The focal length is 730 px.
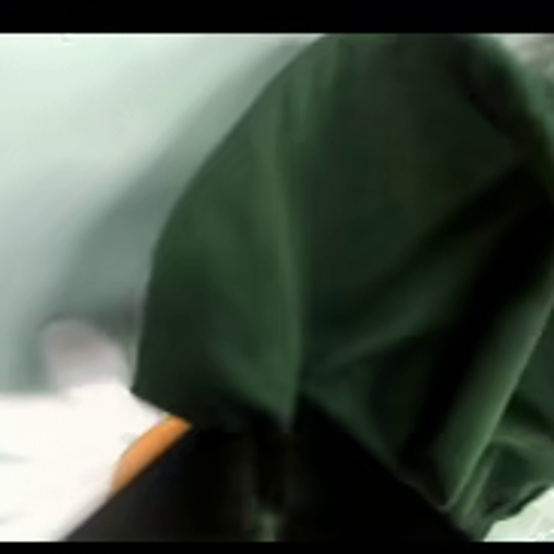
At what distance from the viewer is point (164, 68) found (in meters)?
0.130

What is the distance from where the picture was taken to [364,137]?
16.3 cm

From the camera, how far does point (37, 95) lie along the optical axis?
12.0 centimetres

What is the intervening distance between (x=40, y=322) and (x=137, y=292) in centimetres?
2.1

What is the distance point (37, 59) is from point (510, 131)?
0.114m

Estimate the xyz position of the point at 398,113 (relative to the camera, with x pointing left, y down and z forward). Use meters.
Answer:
(-0.027, -0.037, 0.164)

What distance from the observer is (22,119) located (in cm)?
12.1

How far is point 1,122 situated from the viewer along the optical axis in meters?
0.119

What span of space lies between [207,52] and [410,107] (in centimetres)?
5.3

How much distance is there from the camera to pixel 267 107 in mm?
144

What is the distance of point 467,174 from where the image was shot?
182mm

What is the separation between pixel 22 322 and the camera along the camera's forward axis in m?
0.140

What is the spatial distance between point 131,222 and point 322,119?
0.046m

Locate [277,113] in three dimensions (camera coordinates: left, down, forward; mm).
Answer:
(0, -32, 145)

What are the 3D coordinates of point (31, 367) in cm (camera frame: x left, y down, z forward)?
(5.0, 1.8, 14.7)

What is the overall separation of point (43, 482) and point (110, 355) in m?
0.035

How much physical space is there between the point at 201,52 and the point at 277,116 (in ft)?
0.068

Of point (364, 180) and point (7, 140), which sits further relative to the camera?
point (364, 180)

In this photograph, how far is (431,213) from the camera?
0.599ft
